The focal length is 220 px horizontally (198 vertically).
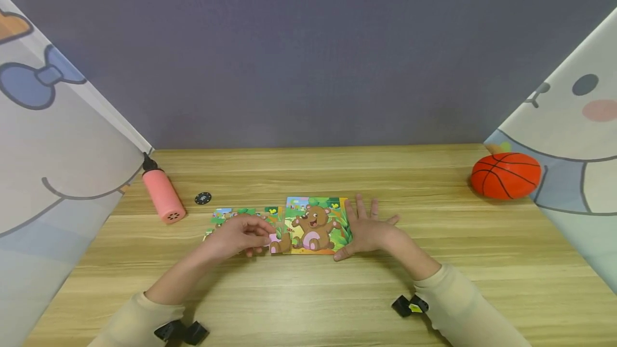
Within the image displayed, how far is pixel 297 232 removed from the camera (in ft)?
1.537

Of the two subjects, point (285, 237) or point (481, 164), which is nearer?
point (285, 237)

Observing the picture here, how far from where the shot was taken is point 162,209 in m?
0.467

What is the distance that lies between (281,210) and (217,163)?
255mm

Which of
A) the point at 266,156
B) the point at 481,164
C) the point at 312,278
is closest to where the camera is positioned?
the point at 312,278

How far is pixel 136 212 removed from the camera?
0.514 meters

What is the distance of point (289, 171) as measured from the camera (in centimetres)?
58.2

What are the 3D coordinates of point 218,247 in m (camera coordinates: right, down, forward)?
(-0.149, 0.134, 0.354)

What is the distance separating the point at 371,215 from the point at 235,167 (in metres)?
0.381

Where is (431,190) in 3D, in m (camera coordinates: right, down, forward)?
(0.305, 0.049, 0.547)

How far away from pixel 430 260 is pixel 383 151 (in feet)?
1.221

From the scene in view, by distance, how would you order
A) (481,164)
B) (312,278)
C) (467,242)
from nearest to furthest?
(312,278) → (467,242) → (481,164)

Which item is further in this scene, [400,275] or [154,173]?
[154,173]

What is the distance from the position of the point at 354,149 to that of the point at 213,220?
1.401 feet

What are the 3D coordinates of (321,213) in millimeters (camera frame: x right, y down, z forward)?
(26, 101, 501)

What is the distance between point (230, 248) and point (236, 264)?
3.46 inches

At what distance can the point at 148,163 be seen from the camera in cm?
58.6

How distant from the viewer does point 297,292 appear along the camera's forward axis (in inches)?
15.46

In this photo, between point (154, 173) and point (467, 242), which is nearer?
point (467, 242)

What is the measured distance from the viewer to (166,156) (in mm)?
632

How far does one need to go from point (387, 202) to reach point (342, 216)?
11.7 centimetres

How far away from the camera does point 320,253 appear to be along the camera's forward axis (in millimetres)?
439

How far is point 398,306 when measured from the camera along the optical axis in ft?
1.193
